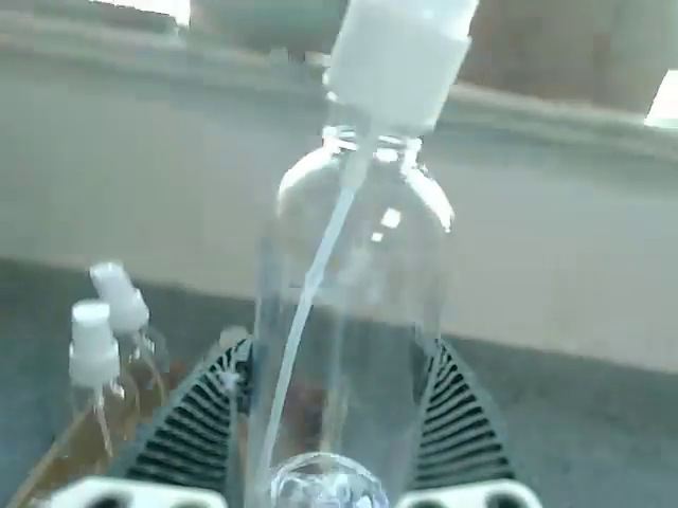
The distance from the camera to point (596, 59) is 16.7 inches.
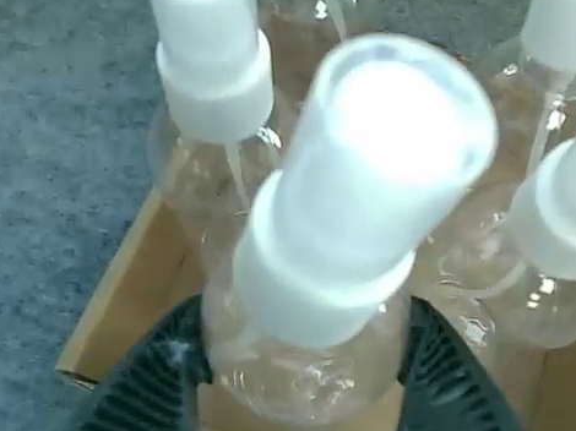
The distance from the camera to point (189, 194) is 5.3 inches.
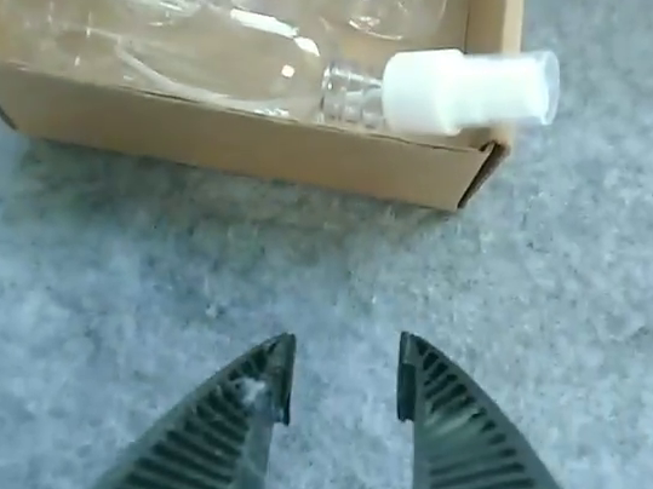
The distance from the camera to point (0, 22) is 6.5 inches.
